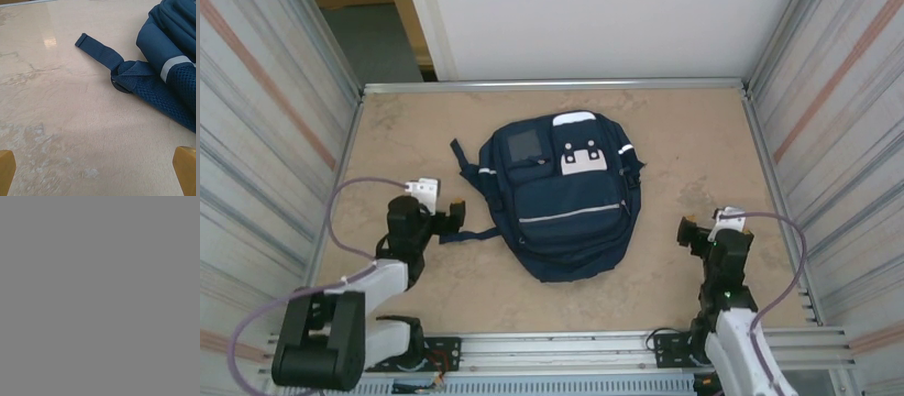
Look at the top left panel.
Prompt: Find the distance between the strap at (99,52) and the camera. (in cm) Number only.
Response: 23.5

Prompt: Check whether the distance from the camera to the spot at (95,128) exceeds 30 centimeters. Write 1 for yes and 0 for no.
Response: 0

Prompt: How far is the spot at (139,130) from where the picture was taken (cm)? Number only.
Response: 17.9

